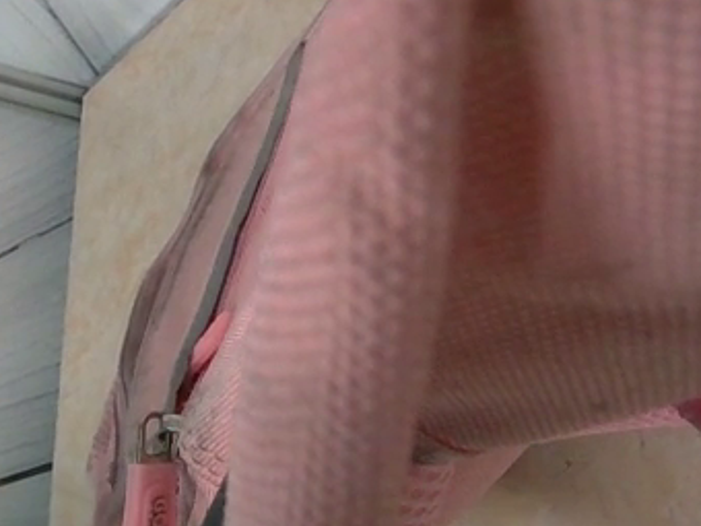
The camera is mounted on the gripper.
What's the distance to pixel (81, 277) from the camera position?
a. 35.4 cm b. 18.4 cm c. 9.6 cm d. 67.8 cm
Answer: d. 67.8 cm
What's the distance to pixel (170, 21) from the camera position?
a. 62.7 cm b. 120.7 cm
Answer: a. 62.7 cm
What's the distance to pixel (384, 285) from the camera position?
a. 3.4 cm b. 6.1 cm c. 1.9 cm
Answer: b. 6.1 cm
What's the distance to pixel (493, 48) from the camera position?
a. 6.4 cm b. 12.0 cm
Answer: a. 6.4 cm
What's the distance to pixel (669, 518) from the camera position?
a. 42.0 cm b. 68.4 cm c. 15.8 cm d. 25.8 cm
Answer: d. 25.8 cm
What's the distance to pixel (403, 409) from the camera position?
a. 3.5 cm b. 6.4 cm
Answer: b. 6.4 cm
